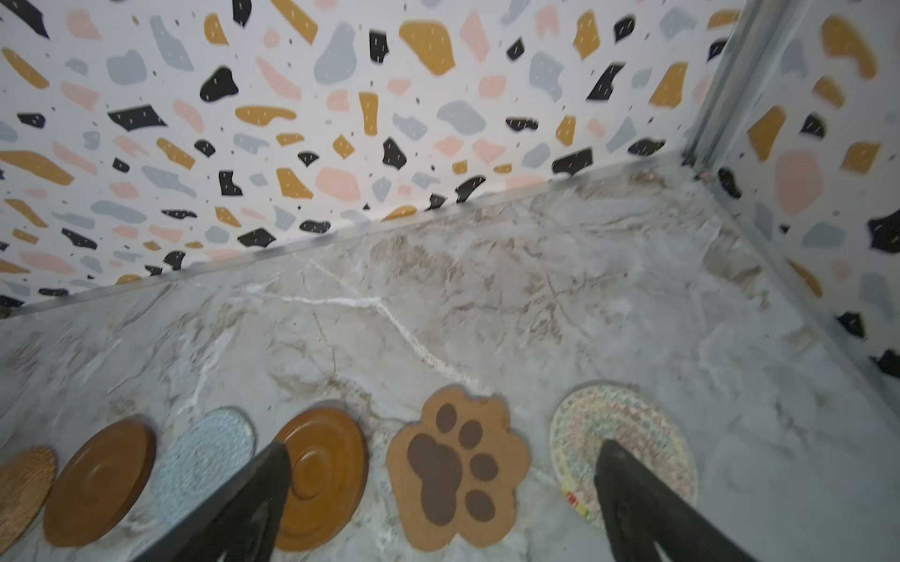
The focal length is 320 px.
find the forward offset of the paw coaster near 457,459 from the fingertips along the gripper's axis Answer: Approx. 12.0 centimeters.
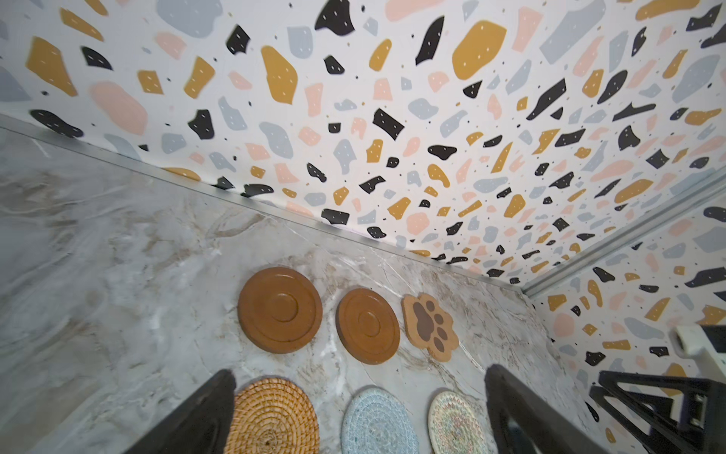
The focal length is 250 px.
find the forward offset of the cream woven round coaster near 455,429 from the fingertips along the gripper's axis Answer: Approx. 14.9 centimeters.
